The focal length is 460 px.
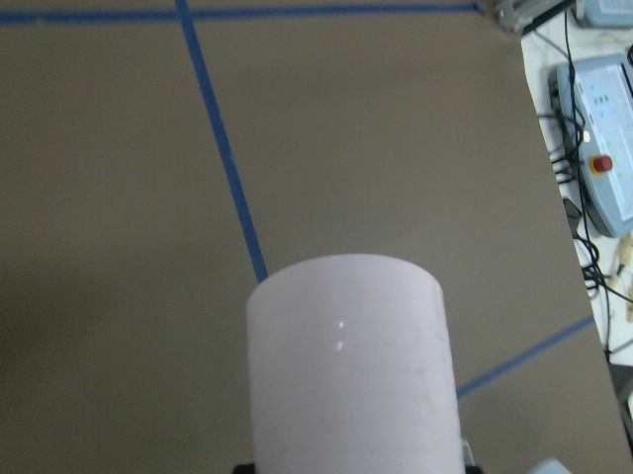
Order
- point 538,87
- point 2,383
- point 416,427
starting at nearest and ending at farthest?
1. point 416,427
2. point 2,383
3. point 538,87

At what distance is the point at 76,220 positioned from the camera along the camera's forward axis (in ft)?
1.011

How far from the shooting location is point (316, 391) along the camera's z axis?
11.3 centimetres

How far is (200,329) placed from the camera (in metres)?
0.337

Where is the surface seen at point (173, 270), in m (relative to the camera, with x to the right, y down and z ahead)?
(-0.105, 0.025, 0.334)

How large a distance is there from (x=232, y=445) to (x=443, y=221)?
284 millimetres

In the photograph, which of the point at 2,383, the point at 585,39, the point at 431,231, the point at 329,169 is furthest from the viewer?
the point at 585,39

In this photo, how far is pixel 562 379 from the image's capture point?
0.516 metres

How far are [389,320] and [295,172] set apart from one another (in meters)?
0.284

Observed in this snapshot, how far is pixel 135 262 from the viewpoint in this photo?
1.058ft

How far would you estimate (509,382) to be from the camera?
47.8cm

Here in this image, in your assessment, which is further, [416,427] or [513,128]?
[513,128]

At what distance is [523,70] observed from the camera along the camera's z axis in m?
0.551

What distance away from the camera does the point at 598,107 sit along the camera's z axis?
2.474 feet

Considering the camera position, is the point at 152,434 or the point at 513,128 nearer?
the point at 152,434

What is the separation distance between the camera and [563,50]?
761mm

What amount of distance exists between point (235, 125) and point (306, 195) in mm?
81

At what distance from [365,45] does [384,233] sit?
0.605ft

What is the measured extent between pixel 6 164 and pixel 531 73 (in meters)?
0.724

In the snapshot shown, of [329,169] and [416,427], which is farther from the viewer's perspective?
[329,169]

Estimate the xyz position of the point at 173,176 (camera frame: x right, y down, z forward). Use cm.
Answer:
(-10.8, -4.4, 34.2)

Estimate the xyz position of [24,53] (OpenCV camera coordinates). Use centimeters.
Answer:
(-19.8, -12.3, 30.6)

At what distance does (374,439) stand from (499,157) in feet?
1.538
